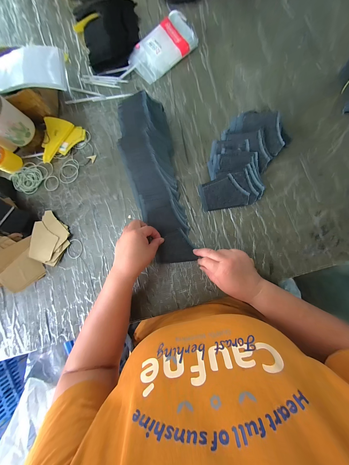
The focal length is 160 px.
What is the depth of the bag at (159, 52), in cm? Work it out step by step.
Opposite edges: (135, 72), (188, 22)
Physical span ≈ 18.8 cm
Span in the image = √((188 − 135)² + (72 − 22)²) = 73 px
Depth = focal length × physical span / span in the image = 160 × 18.8 / 73 = 41.2 cm
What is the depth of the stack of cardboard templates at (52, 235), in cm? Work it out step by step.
Opposite edges: (59, 220), (34, 260)
Physical span ≈ 11.9 cm
Span in the image = √((59 − 34)² + (260 − 220)²) = 47 px
Depth = focal length × physical span / span in the image = 160 × 11.9 / 47 = 40.5 cm
